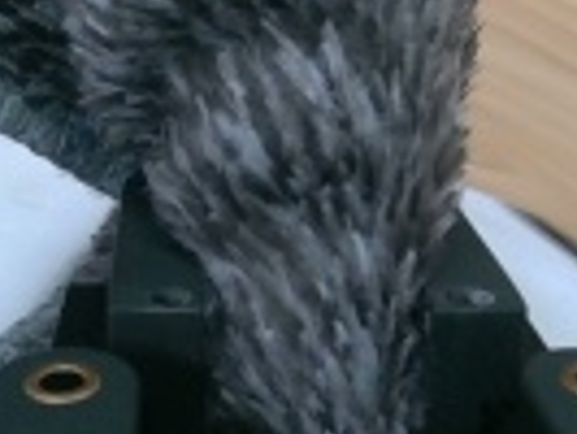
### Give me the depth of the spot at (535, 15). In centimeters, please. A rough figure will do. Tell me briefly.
Estimated at 37 centimetres.

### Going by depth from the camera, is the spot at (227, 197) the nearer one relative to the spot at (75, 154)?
yes

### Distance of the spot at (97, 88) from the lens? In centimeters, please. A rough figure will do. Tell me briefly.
Close to 9 centimetres.

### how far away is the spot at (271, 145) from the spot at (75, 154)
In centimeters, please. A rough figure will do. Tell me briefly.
approx 4 centimetres

